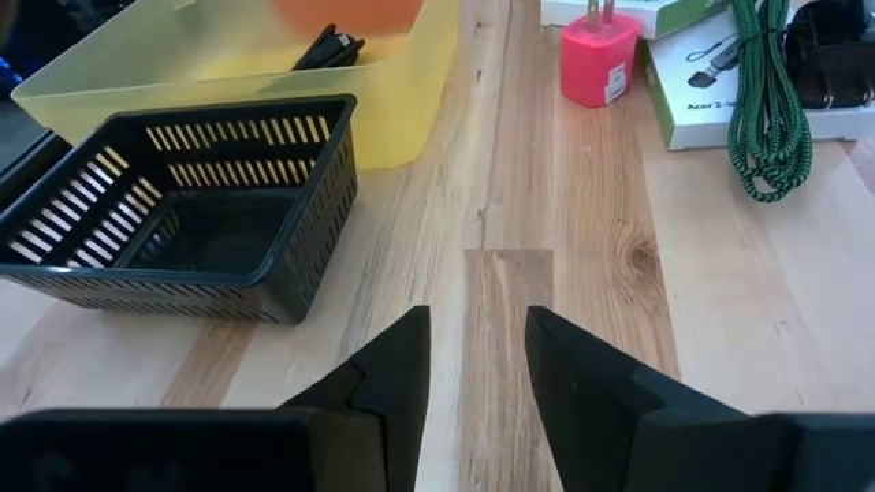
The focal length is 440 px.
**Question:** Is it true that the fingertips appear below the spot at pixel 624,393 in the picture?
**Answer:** No.

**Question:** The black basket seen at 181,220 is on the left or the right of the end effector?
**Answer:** Confirmed: left.

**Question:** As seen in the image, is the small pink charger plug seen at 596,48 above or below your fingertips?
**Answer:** In the image, the small pink charger plug seen at 596,48 is above the fingertips.

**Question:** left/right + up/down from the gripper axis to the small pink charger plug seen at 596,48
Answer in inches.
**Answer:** To center the small pink charger plug seen at 596,48 on the tool axis, the gripper moves 2.8 in to the right and 3.0 in up.

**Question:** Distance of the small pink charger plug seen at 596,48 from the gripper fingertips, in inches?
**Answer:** Something like 7.4 in.

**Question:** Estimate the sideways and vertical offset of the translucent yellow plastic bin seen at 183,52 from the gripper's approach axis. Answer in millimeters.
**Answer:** Move 234 mm to the left and 87 mm up.

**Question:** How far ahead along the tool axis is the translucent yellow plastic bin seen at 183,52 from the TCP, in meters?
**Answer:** 0.319 m.

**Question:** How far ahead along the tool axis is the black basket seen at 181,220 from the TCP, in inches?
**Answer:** The black basket seen at 181,220: 6.0 in.

